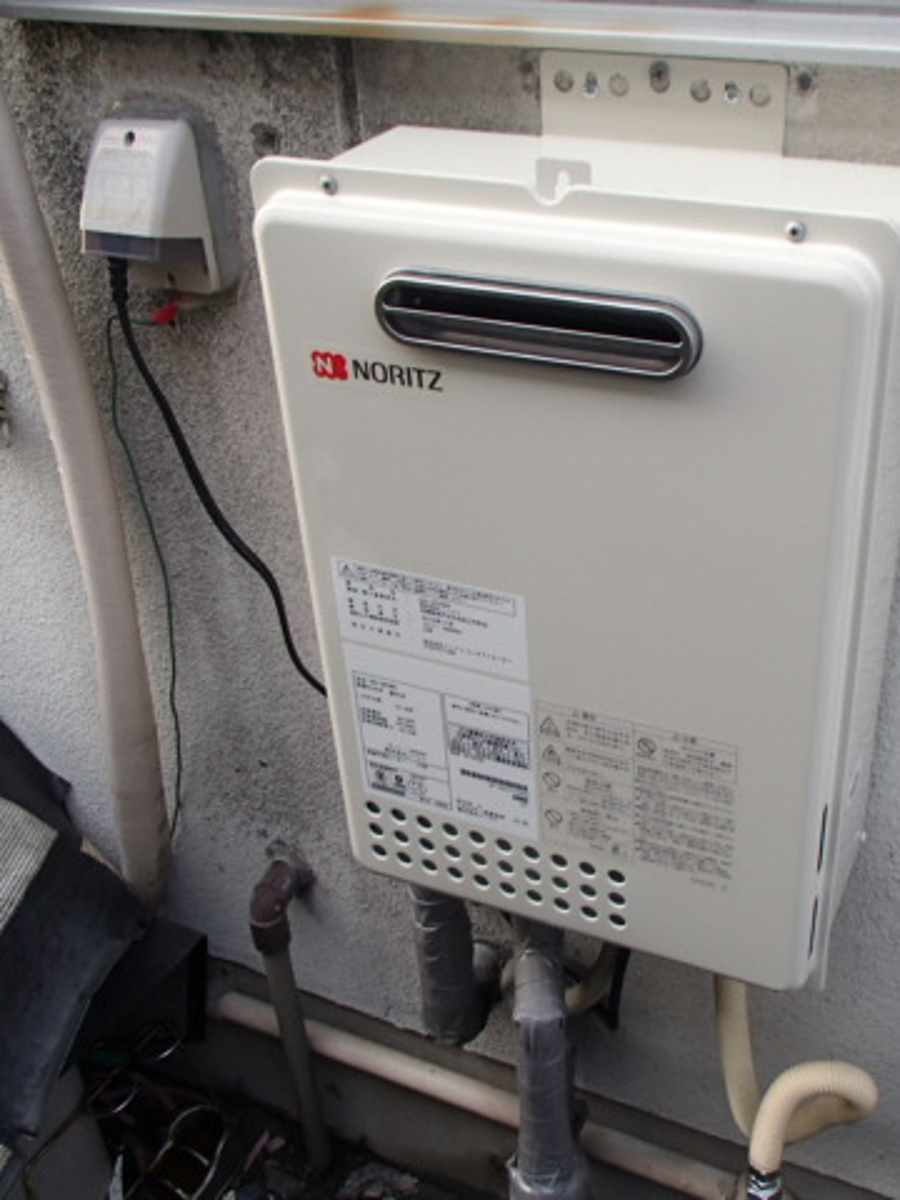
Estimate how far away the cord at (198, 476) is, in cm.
99.0
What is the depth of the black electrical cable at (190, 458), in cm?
99.0
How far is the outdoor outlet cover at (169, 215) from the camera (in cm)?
88.3
